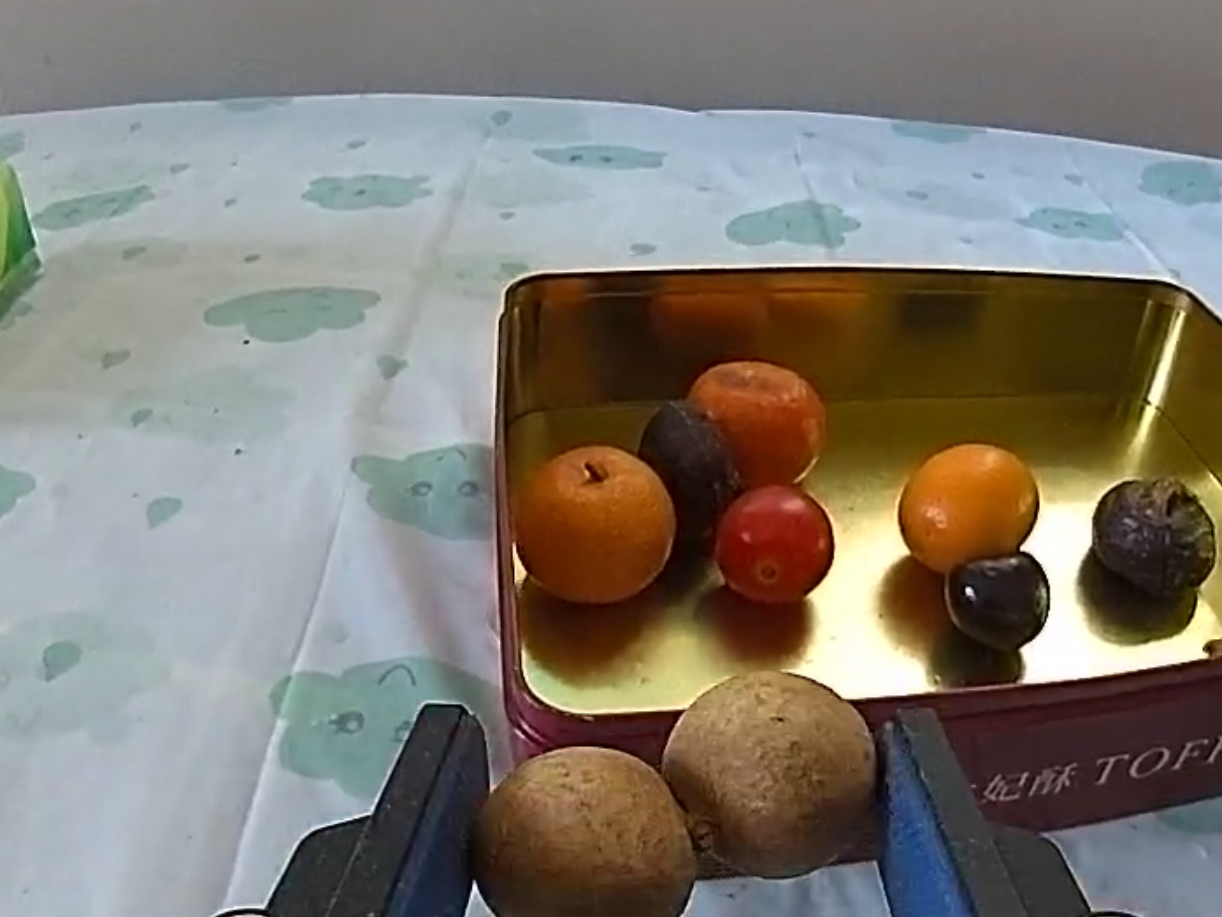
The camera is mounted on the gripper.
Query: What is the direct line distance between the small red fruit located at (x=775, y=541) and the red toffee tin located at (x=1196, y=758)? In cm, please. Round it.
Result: 12 cm
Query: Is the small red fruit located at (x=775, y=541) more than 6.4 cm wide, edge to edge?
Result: No
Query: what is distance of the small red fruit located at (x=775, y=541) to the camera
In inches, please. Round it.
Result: 11 in
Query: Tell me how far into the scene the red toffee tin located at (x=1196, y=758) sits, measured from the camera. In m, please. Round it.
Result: 0.22 m
